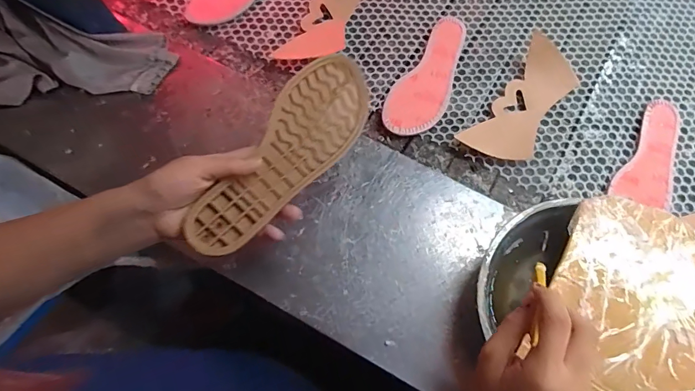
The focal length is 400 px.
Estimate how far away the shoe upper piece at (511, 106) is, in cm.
57.9
